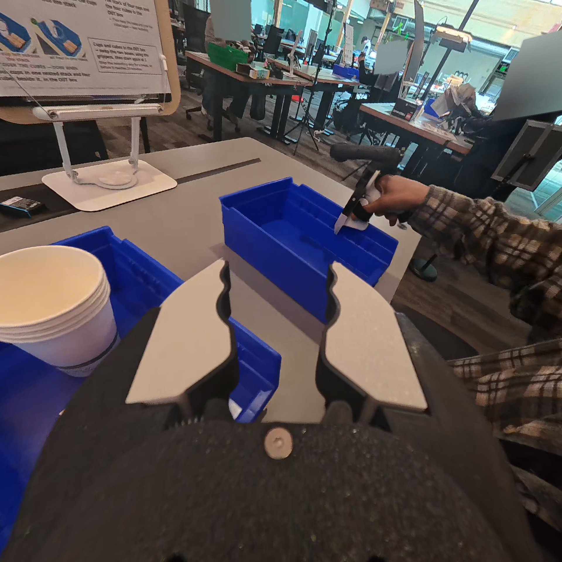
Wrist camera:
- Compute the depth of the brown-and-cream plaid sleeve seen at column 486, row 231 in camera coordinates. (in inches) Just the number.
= 15.0
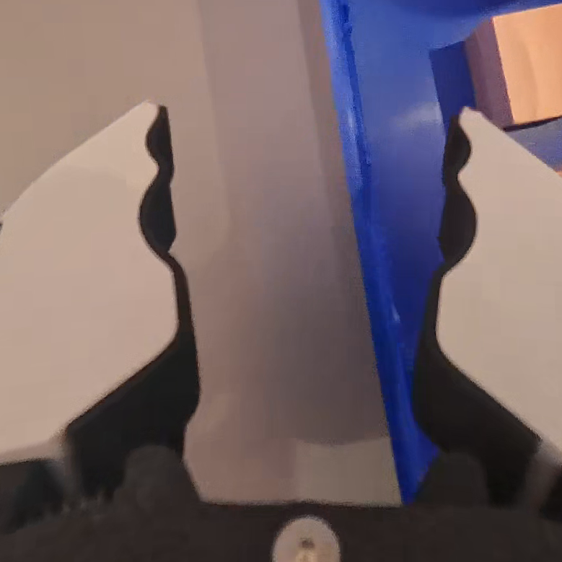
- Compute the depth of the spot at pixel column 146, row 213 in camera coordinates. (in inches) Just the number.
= 3.7
